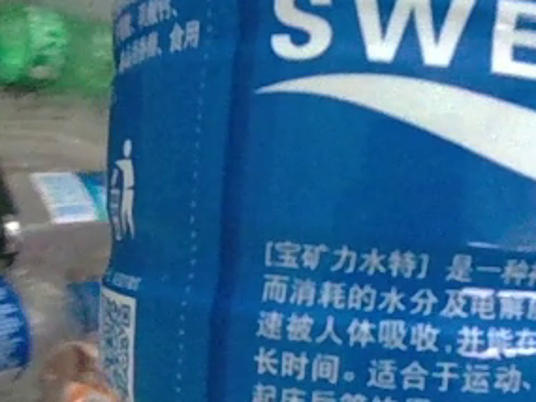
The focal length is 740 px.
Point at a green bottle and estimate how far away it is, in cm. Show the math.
Location: (23, 46)
Edges: (17, 87), (29, 5)
Apparent size = sqrt((29 - 17)^2 + (87 - 5)^2) = 83 px
Real size ≈ 6.1 cm
Distance from the camera = focal length * real size / apparent size = 740 * 6.1 / 83 = 54.4 cm
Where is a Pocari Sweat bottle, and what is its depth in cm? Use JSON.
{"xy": [407, 108], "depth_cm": 5.5}
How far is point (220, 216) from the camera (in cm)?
6.1
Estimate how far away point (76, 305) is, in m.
0.419
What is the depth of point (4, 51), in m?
0.545
